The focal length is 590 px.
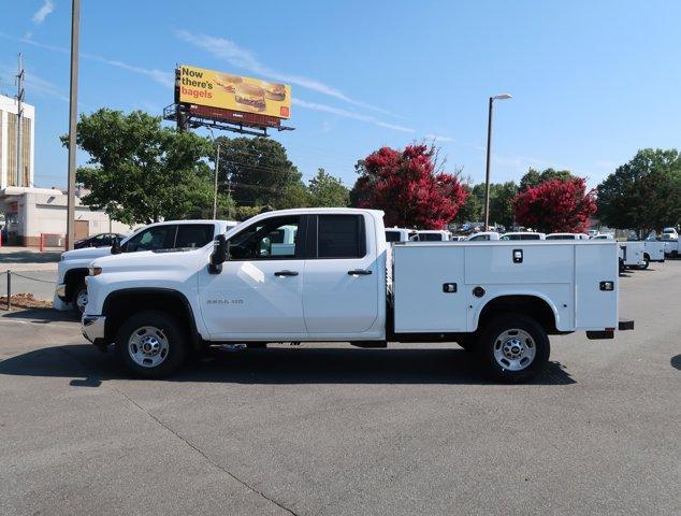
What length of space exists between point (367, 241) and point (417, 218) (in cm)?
2020

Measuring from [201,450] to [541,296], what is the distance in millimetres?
4140

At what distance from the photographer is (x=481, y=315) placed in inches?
280

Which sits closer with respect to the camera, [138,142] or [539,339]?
[539,339]

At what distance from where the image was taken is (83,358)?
8312 mm

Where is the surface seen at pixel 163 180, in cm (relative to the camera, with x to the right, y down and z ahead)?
(-899, -396, 3025)

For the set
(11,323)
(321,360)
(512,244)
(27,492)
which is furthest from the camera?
(11,323)

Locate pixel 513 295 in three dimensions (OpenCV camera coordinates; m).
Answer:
(2.00, 0.43, 6.85)

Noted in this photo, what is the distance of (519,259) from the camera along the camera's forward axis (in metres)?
6.82

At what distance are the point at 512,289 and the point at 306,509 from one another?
12.8 ft

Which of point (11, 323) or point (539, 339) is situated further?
point (11, 323)

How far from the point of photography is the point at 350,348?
30.1 feet

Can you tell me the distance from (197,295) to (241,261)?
64 cm

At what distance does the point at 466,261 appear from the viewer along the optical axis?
6848mm

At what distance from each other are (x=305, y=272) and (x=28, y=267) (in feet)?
82.5

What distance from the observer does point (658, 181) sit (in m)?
57.3

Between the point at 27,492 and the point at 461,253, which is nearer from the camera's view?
the point at 27,492

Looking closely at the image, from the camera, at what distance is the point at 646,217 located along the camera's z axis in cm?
5750

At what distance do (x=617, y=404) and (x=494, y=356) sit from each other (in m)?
1.37

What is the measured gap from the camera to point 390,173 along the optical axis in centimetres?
2711

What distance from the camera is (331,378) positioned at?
7.23m

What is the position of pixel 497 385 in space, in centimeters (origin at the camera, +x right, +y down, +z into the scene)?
(185, 149, 697)

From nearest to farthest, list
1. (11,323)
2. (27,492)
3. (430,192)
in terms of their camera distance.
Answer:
1. (27,492)
2. (11,323)
3. (430,192)
